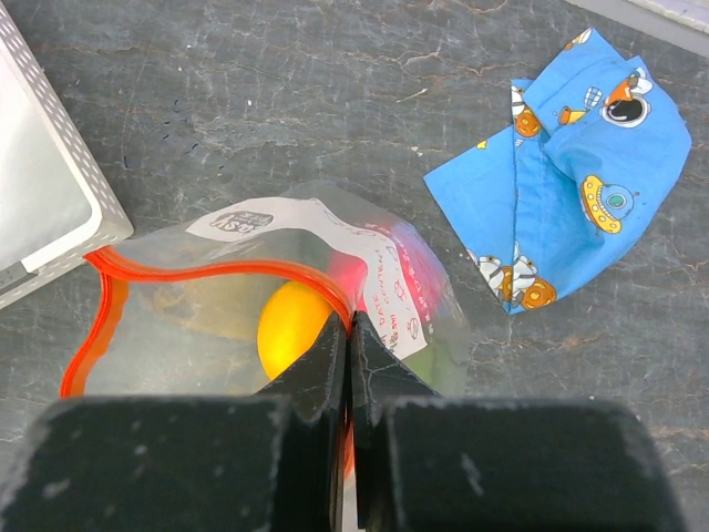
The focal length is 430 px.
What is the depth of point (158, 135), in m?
0.395
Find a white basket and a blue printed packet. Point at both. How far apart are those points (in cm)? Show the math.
White basket: pixel (62, 213), depth: about 38.2 cm
Blue printed packet: pixel (552, 198), depth: about 41.4 cm
Gap in the image plane: about 45.1 cm
Depth gap = 41.4 - 38.2 = 3.2 cm
Distance = sqrt(gap in the image plane^2 + depth gap^2) = sqrt(45.1^2 + 3.2^2) = 45.2 cm
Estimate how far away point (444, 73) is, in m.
0.423
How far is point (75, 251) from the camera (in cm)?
34.5
